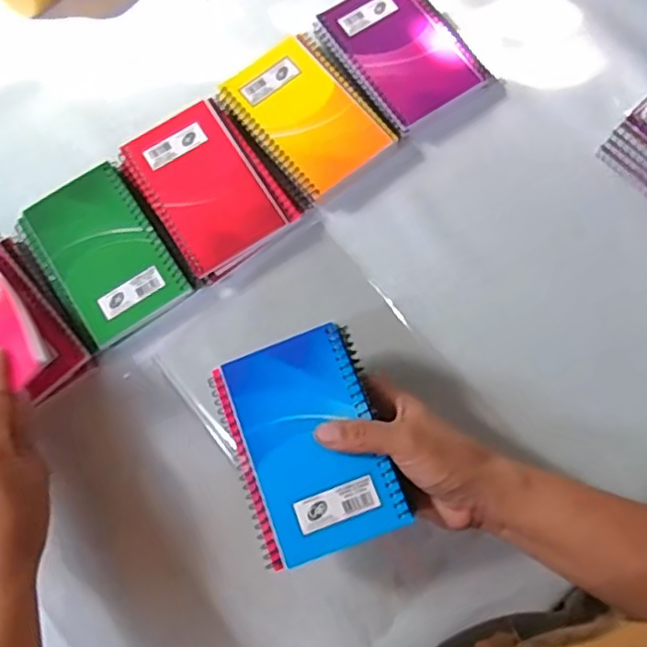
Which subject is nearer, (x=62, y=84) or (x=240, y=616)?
(x=240, y=616)

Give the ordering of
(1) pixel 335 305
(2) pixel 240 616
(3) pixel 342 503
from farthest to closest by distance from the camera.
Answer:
(1) pixel 335 305 > (2) pixel 240 616 > (3) pixel 342 503

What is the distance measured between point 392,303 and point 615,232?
0.613ft

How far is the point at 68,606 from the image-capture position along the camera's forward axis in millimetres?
438

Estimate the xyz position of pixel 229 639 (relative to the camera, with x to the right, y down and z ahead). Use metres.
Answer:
(-0.065, 0.213, 0.443)

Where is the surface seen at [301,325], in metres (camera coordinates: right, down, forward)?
(-0.017, 0.001, 0.491)

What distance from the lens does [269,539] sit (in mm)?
397

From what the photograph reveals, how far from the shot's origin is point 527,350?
493mm

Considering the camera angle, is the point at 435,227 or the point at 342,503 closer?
the point at 342,503

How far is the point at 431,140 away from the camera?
52.4 centimetres

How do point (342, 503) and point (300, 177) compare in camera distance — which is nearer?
point (342, 503)

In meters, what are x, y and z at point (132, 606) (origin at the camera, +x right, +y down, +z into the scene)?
(-0.133, 0.195, 0.448)

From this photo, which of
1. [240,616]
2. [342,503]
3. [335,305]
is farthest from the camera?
[335,305]

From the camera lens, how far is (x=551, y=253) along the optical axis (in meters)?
0.50

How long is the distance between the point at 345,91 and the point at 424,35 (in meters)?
0.08

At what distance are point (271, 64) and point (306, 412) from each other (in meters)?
0.29

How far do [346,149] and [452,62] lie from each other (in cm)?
11.5

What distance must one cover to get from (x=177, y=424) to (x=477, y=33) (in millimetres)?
426

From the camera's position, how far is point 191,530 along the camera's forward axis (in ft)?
1.50

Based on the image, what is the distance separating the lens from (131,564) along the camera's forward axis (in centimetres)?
45.7

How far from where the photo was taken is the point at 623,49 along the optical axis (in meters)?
0.54

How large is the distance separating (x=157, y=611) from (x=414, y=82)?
444mm

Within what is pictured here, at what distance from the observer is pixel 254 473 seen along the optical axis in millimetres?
403
